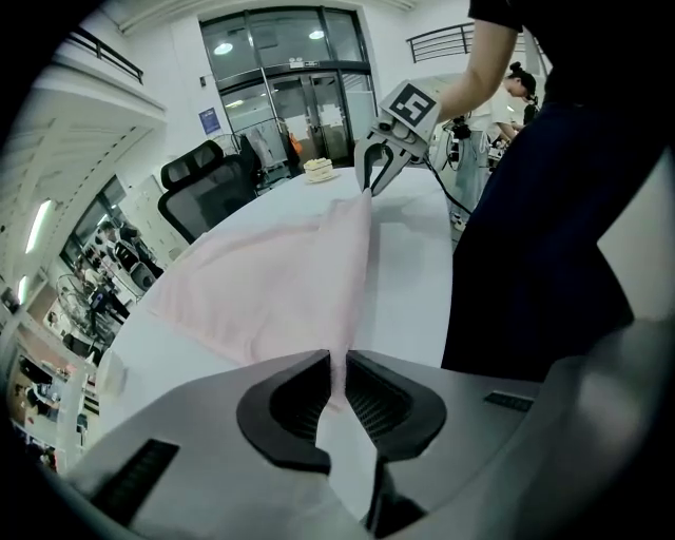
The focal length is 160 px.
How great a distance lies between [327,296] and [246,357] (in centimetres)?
11.4

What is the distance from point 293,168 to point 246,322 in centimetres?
394.0

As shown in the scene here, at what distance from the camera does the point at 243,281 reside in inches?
9.22

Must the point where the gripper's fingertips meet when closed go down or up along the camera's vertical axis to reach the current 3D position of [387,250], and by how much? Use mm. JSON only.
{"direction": "up", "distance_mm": 83}

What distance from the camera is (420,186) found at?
15.01 inches

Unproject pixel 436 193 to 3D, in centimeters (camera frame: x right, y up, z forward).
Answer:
(24.7, 19.3, 33.9)

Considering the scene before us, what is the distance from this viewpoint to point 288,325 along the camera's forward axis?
0.160 metres

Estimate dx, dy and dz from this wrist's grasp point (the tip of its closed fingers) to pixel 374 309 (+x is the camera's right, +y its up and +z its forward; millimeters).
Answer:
(33, 11, 58)

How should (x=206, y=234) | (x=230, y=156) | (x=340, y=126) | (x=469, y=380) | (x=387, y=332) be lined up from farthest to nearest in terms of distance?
(x=340, y=126), (x=230, y=156), (x=206, y=234), (x=387, y=332), (x=469, y=380)

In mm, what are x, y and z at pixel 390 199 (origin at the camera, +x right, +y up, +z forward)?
(125, 166, 344)

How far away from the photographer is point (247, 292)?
0.215m

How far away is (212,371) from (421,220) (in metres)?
0.391

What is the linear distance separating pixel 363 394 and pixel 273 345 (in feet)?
0.354

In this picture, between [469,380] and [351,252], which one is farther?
[351,252]

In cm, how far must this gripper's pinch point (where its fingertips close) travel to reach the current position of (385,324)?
6.0

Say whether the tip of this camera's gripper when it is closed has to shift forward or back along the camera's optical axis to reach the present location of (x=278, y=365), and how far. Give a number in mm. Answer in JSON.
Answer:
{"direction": "back", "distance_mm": 30}

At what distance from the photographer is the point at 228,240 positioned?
35.3 cm

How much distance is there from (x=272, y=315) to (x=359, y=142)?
30.4 cm

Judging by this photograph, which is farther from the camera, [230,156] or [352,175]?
[230,156]

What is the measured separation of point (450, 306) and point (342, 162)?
4.639 m

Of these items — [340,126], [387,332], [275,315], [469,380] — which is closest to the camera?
[469,380]

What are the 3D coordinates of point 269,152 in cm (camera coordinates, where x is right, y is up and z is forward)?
(-137.1, 238.7, 262.8)

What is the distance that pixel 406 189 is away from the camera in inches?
14.76

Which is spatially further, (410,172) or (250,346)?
(410,172)

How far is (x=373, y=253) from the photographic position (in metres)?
0.228

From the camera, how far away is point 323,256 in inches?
8.37

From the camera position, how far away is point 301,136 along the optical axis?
9.492 feet
